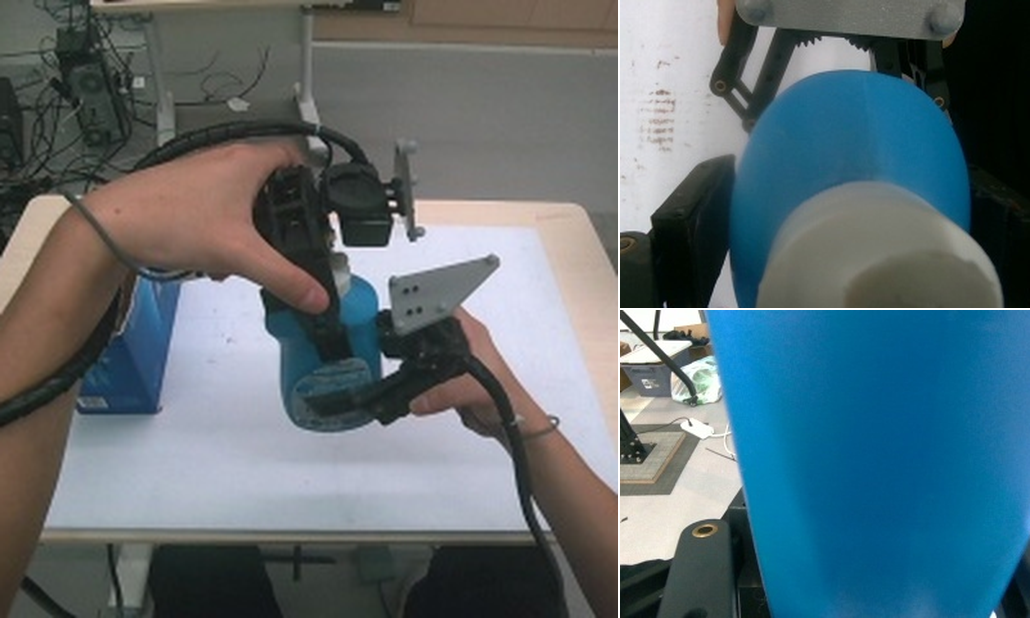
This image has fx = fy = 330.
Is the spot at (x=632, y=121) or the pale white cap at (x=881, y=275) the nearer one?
pale white cap at (x=881, y=275)
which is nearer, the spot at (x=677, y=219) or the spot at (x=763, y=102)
spot at (x=677, y=219)
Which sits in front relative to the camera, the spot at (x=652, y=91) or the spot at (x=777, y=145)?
spot at (x=777, y=145)
